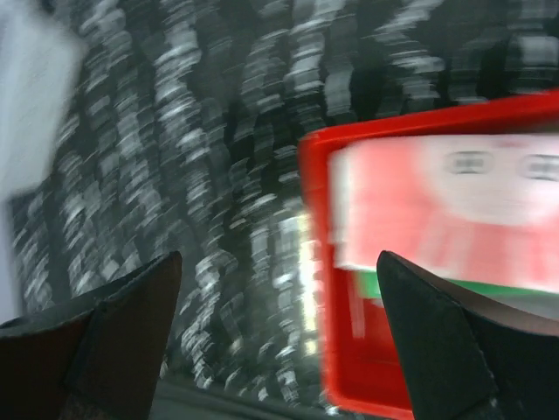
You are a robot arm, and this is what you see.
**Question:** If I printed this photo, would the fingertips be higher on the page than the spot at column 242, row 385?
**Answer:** yes

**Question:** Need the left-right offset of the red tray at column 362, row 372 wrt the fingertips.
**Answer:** 9.1 cm to the right

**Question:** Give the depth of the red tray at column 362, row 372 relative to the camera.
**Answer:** 38.5 cm

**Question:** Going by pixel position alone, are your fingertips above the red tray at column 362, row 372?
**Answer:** yes

